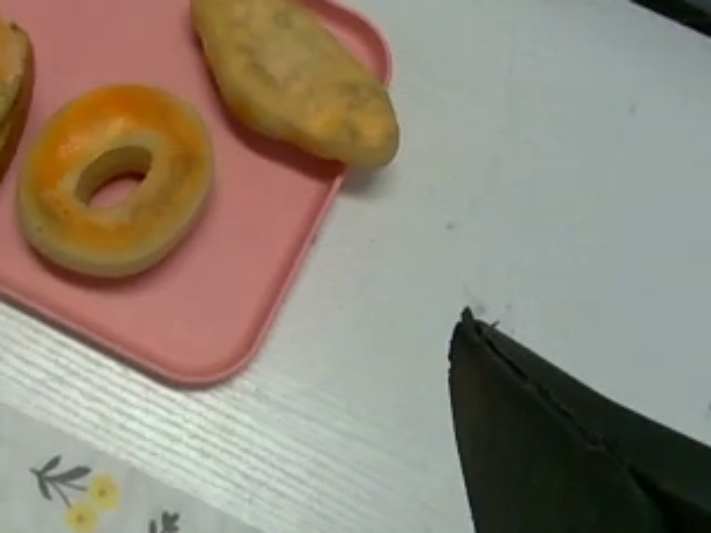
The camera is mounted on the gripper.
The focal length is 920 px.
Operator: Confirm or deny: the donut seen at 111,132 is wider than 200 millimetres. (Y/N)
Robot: N.
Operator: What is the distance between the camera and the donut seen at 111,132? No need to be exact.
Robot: 425 millimetres.
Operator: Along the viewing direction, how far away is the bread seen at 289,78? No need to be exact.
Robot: 442 millimetres.
